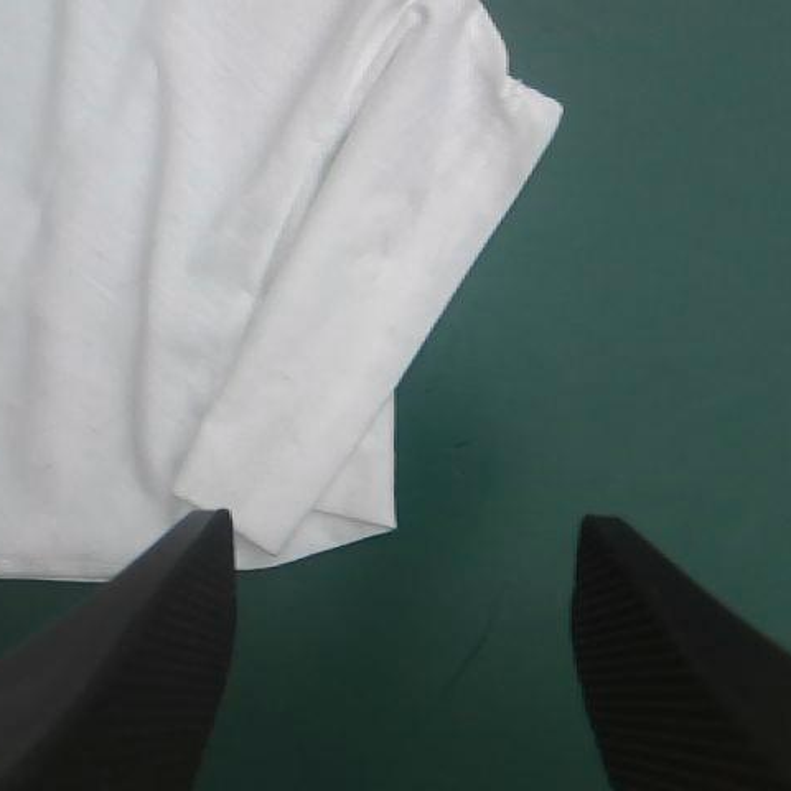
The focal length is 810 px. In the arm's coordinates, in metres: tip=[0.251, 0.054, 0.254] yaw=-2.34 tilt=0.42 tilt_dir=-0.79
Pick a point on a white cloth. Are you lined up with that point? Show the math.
White cloth: at (177, 229)
Spot straight below the gripper: (393, 470)
Gap right in the image ≈ -0.081 m
Gap up in the image ≈ 0.087 m
Image right, in the arm's axes = (cos(yaw), sin(yaw)) = (cos(-2.34), sin(-2.34)) = (-0.696, -0.718)
Image up, in the arm's axes = (-sin(yaw), cos(yaw)) = (0.718, -0.696)
Move = gap right × image right + gap up × image up = -0.081 × (-0.696, -0.718) + 0.087 × (0.718, -0.696) = (0.119, -0.002) m
New position = tip + move = (0.251, 0.054) + (0.119, -0.002) = (0.370, 0.052) m
Length of the move = √(0.119² + (-0.002)²) = 0.119 m
Lined up (within 0.02 m)? 0.119 ≥ 0.02, so no
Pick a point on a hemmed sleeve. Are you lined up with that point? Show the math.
Hemmed sleeve: at (449, 135)
Spot straight below the gripper: (393, 470)
Gap right in the image ≈ 0.018 m
Gap up in the image ≈ 0.124 m
Image right, in the arm's axes = (cos(yaw), sin(yaw)) = (cos(-2.34), sin(-2.34)) = (-0.696, -0.718)
Image up, in the arm's axes = (-sin(yaw), cos(yaw)) = (0.718, -0.696)
Move = gap right × image right + gap up × image up = 0.018 × (-0.696, -0.718) + 0.124 × (0.718, -0.696) = (0.077, -0.099) m
New position = tip + move = (0.251, 0.054) + (0.077, -0.099) = (0.328, -0.045) m
Length of the move = √(0.077² + (-0.099)²) = 0.125 m
Lined up (within 0.02 m)? 0.125 ≥ 0.02, so no
